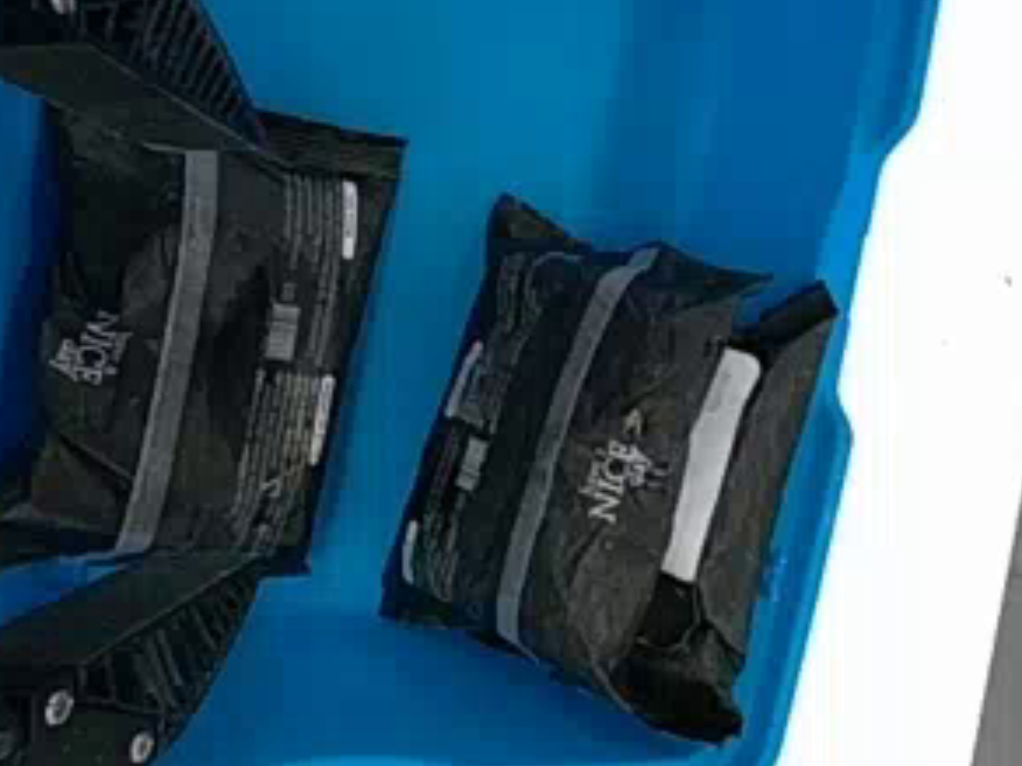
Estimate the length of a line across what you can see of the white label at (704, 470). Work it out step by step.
Real span ≈ 6.3 cm
Opposite edges: (671, 573), (743, 353)
Apparent span = √((743 − 671)² + (573 − 353)²) = 231 px
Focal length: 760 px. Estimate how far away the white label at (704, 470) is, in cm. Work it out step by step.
Depth = focal length × real span ÷ apparent span = 760 × 6.3 ÷ 231 = 20.7 cm
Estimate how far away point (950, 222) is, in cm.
32.2
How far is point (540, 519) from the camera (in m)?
0.209
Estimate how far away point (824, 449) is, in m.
0.218
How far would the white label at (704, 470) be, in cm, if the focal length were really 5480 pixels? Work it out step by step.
Depth = focal length × real span ÷ apparent span = 5480 × 6.3 ÷ 231 = 149.5 cm
